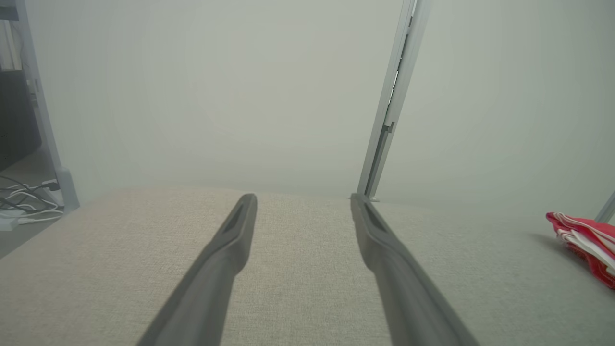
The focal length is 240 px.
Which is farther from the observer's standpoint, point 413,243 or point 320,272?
point 413,243

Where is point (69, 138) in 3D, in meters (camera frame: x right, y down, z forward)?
(-0.698, -0.137, 0.661)

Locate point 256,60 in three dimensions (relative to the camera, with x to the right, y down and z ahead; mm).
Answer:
(-134, -328, 615)

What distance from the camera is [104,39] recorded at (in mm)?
564

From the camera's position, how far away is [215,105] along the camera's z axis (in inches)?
25.66

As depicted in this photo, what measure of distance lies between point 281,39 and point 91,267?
607 millimetres

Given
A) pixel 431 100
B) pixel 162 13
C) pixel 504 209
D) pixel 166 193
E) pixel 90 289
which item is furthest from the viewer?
pixel 504 209

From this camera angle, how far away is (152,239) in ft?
0.98

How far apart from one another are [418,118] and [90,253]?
78.9 cm

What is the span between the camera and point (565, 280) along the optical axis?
1.082ft

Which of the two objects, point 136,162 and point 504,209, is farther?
point 504,209

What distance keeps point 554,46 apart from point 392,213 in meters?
0.74

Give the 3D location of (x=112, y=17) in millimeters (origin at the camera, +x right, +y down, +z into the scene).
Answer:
(-479, -412, 546)

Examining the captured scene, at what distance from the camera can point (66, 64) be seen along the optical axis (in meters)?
0.58

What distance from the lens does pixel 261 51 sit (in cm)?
60.7

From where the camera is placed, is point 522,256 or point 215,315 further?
point 522,256

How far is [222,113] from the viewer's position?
0.66 metres

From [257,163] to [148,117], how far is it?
0.33m

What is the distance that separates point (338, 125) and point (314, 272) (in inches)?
20.08

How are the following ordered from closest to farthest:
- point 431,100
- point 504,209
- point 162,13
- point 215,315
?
1. point 215,315
2. point 162,13
3. point 431,100
4. point 504,209

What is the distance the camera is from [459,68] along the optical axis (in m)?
0.65

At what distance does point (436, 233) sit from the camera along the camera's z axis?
0.40 metres

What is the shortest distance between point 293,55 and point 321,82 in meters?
0.10
